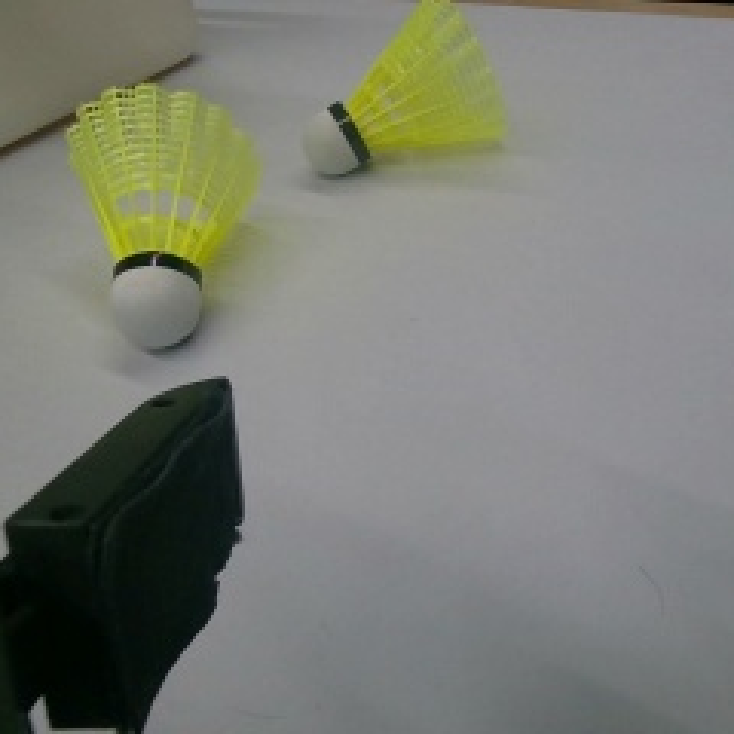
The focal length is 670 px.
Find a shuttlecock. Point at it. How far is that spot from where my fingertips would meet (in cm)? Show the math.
Where the fingertips would meet: at (498, 405), depth ~ 11.2 cm
Shuttlecock: at (160, 151), depth ~ 21.7 cm
Forward = object depth - fingertip depth = 21.7 - 11.2 = 10.5 cm
Right of the fingertips ~ -10.2 cm
Down from the fingertips ~ -7.7 cm
Straight-line distance = sqrt(forward**2 + right**2 + down**2) = sqrt(10.5**2 + (-10.2)**2 + (-7.7)**2) = 16.5 cm
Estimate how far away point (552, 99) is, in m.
0.332
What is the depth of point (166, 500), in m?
0.072
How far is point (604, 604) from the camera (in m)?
0.137
